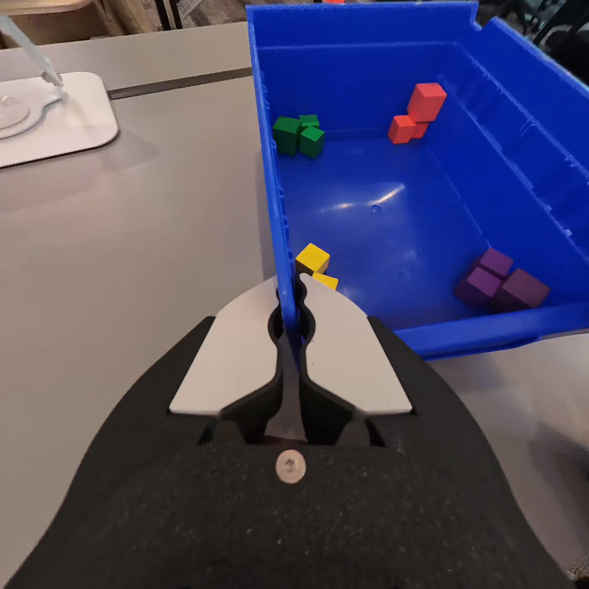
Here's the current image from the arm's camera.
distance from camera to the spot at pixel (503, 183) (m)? 0.213
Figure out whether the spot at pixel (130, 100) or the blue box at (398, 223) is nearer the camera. blue box at (398, 223)
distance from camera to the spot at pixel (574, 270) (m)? 0.170
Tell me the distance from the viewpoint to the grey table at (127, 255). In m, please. 0.220
